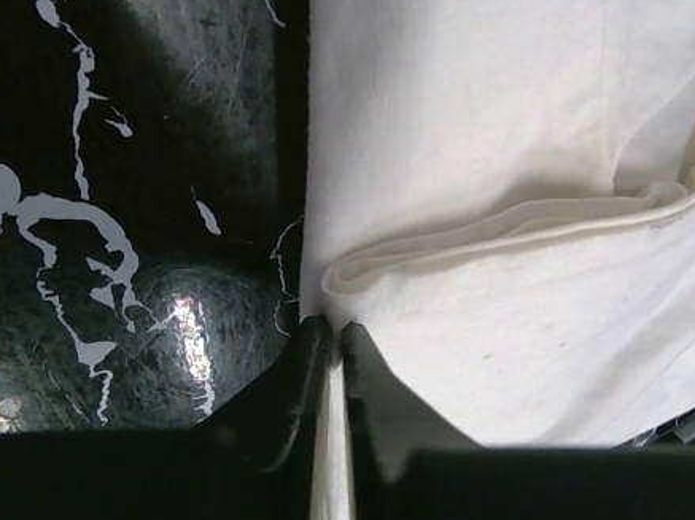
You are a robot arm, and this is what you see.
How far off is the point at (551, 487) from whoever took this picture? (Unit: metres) approximately 0.033 metres
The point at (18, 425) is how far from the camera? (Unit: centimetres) approximately 13.6 centimetres
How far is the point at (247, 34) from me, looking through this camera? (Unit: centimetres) approximately 11.1 centimetres
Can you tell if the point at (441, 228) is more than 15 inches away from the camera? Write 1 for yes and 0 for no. 0
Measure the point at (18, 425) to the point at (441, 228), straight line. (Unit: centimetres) approximately 10.9 centimetres
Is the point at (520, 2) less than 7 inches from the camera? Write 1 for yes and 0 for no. 1
